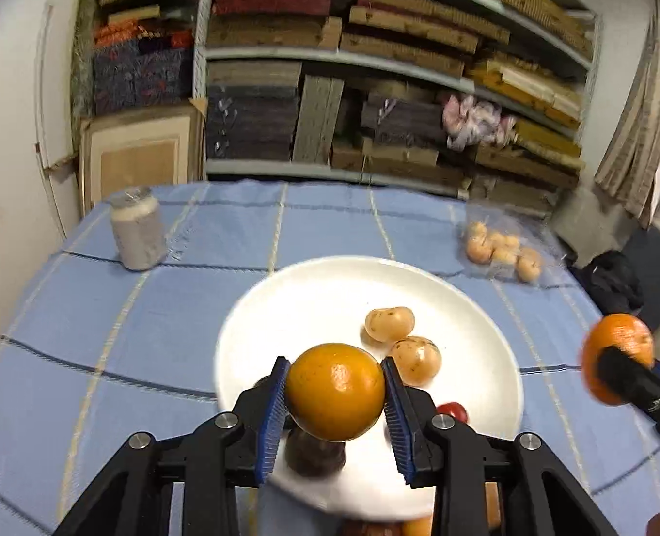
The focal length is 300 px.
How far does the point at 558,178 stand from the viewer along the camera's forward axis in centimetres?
114.8

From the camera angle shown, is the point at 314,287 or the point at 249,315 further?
the point at 314,287

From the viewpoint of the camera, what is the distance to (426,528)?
0.400 feet

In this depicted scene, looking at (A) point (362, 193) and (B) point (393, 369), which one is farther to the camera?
(A) point (362, 193)

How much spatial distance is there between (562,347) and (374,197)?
0.41m

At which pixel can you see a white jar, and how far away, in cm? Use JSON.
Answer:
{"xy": [137, 233], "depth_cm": 28.7}

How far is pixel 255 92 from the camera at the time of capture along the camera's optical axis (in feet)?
3.43

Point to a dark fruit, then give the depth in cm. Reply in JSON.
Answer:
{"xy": [315, 454], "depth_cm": 15.6}

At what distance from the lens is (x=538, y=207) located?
1279 mm

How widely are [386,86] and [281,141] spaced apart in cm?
51.1

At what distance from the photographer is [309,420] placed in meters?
0.09

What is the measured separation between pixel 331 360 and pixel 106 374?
23.6 cm

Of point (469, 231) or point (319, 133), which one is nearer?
point (469, 231)

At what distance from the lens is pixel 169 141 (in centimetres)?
100.6

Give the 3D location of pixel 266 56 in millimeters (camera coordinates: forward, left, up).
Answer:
(950, 253, 845)

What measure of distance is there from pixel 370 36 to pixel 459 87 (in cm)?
43.7

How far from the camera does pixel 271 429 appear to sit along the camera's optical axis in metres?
0.08

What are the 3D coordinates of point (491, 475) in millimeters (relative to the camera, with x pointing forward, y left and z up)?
(58, -44, -56)

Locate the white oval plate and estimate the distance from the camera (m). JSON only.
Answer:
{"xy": [296, 299], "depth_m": 0.284}

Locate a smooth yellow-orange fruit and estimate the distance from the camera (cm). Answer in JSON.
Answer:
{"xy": [335, 391], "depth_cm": 9.3}

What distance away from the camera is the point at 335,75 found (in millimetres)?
1078
